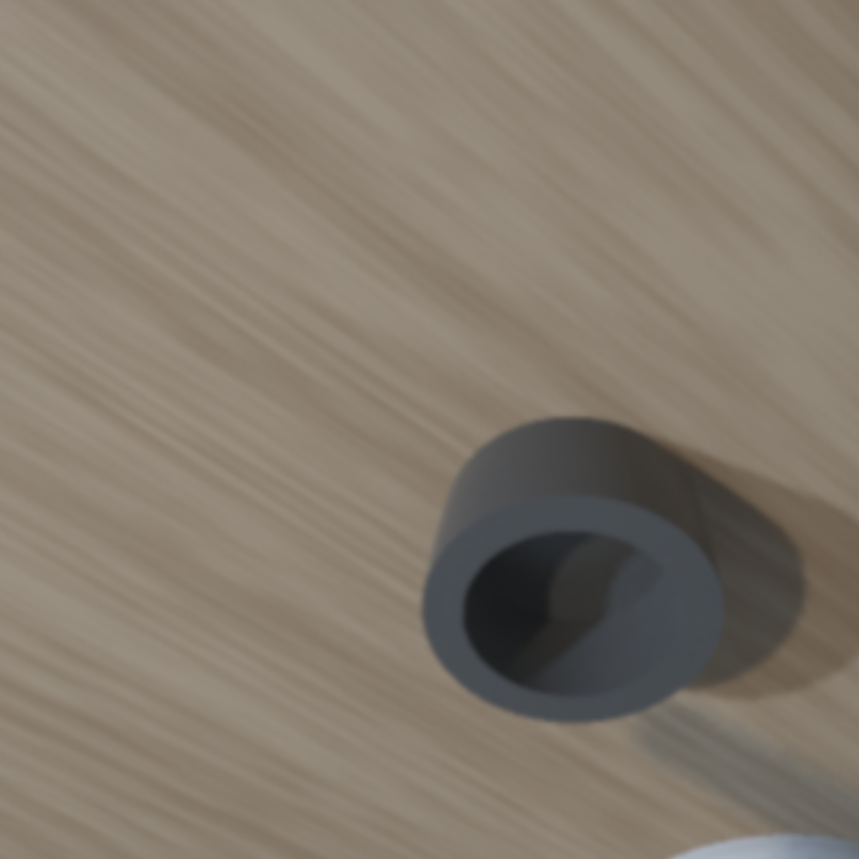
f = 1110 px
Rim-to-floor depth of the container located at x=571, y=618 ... 1.2 centimeters
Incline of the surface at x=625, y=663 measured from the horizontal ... 88°
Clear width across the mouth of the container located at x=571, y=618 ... 2.3 centimeters
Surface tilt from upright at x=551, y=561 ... 90°
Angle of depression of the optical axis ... 58°
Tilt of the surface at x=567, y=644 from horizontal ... 87°
